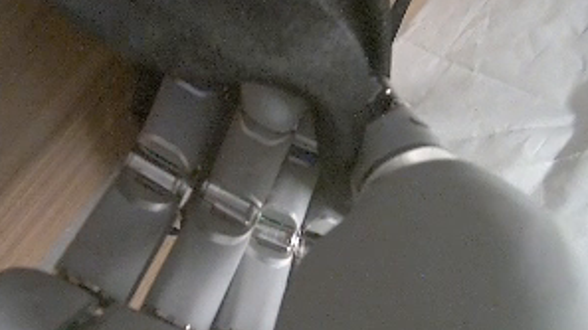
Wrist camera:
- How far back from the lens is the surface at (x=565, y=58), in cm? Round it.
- 54 cm
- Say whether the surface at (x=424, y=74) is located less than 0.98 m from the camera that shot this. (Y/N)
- Y
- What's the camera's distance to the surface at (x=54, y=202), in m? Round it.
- 0.27 m
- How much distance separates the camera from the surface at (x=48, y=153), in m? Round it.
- 0.25 m
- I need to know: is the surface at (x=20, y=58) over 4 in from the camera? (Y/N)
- Y
